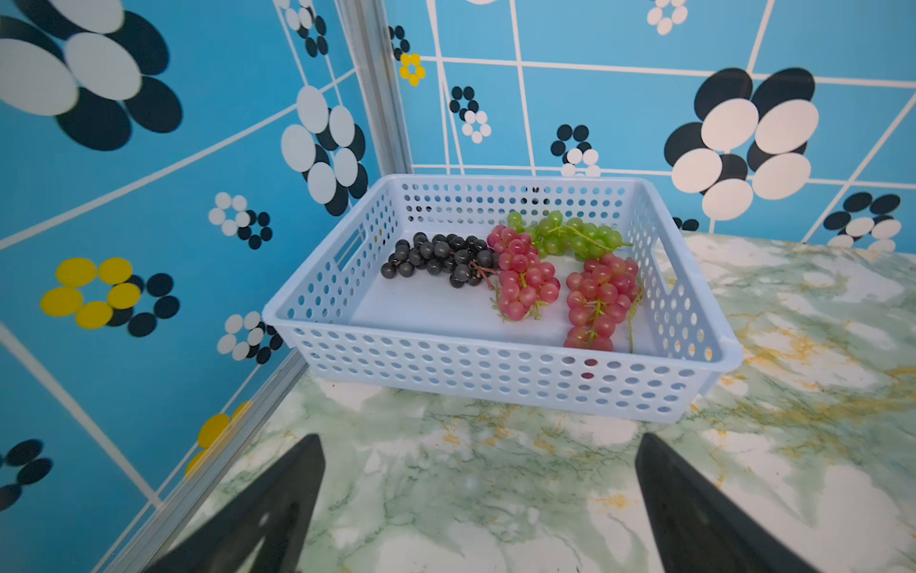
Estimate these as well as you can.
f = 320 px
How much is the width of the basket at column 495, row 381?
I'd estimate 337 mm.
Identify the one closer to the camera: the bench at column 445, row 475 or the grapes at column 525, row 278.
Pretty sure it's the bench.
